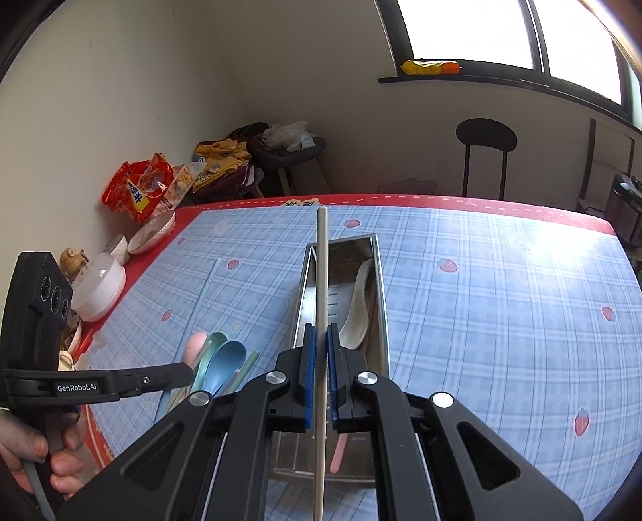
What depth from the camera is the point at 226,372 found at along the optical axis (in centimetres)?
25.9

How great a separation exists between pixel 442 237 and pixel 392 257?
8.6cm

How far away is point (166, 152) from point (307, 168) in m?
0.697

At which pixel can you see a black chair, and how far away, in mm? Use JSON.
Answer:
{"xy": [487, 135], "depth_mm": 644}

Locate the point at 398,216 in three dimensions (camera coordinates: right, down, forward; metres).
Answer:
(0.134, -0.085, 0.397)

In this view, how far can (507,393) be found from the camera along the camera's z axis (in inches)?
6.31

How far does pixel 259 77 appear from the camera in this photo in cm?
96.3

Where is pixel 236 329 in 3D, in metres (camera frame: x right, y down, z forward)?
(-0.113, 0.085, 0.318)

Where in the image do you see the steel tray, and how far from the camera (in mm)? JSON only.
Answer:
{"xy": [379, 281], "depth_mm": 259}

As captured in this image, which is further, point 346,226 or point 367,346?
point 346,226

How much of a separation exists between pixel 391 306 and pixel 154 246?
676 mm

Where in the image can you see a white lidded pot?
(98, 289)

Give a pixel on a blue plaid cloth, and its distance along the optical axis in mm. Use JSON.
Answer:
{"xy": [502, 301], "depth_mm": 230}

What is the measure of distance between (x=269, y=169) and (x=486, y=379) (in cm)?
105.5

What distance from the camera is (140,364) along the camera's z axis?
0.310 metres

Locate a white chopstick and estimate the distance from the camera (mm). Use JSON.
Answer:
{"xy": [321, 273], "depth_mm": 139}

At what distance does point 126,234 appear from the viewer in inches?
28.41

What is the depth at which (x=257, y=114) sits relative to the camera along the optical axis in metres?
1.123

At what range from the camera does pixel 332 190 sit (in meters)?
1.295

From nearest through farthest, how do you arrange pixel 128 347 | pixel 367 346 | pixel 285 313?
pixel 367 346 < pixel 285 313 < pixel 128 347

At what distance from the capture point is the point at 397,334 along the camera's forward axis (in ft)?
0.822

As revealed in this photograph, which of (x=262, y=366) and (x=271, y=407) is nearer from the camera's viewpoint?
(x=271, y=407)
